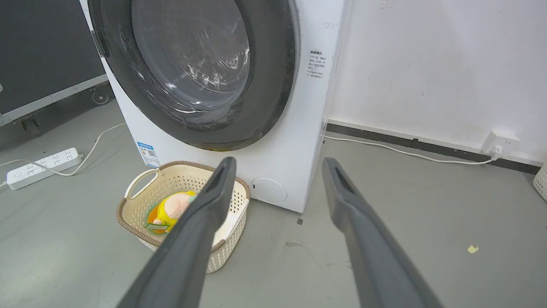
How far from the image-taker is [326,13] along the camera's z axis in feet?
1.202

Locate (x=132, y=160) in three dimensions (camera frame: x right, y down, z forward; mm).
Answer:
(-576, 25, 887)

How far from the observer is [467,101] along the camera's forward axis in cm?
81.1

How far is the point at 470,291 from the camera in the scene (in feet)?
1.717

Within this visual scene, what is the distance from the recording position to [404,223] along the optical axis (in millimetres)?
688

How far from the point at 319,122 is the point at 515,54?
77.8 centimetres

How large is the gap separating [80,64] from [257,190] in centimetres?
114.7

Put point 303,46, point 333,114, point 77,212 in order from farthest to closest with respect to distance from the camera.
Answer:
point 333,114, point 77,212, point 303,46

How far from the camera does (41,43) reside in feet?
2.969

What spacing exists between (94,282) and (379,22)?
1176mm

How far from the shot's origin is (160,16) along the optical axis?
1.717 feet

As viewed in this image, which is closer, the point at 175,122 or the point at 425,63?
the point at 175,122

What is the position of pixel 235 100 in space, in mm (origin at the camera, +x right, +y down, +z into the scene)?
(-89, -126, 519)

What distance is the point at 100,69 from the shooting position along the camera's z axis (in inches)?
46.58

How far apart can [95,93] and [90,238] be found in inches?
38.33

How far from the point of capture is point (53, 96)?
3.267 feet

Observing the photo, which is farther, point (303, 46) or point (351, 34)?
point (351, 34)

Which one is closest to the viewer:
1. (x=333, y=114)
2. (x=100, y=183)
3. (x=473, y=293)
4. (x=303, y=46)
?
(x=303, y=46)

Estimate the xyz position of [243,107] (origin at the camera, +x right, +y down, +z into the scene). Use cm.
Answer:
(-6.4, -10.1, 47.2)

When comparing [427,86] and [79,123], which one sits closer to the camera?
[427,86]

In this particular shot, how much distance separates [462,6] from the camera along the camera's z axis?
2.209ft

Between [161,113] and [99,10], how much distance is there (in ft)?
0.806

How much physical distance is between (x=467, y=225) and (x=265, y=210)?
673 mm
